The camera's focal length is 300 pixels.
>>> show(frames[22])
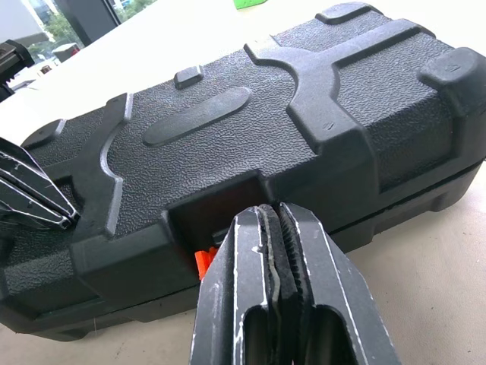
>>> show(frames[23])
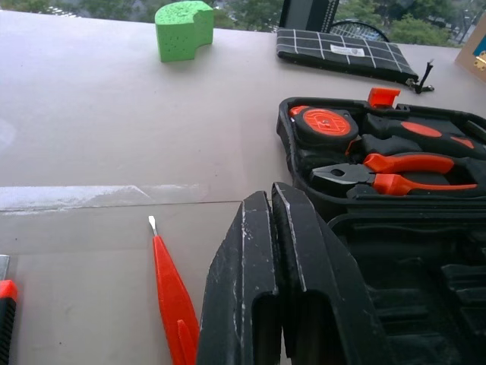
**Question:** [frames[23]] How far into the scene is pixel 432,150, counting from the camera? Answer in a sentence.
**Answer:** Pixel 432,150 sits about 27.2 centimetres away.

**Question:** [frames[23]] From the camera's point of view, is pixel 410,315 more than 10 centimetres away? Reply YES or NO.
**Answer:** YES

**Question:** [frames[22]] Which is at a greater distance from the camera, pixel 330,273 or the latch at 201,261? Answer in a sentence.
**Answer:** The latch at 201,261 is deeper.

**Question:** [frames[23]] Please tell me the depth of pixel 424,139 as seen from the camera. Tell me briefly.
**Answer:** Close to 27.2 centimetres.

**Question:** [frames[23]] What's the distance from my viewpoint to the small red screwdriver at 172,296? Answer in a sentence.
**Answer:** The camera is 16.4 centimetres from the small red screwdriver at 172,296.

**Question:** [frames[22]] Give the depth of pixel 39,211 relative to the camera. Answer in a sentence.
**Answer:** The camera is 11.4 centimetres from pixel 39,211.

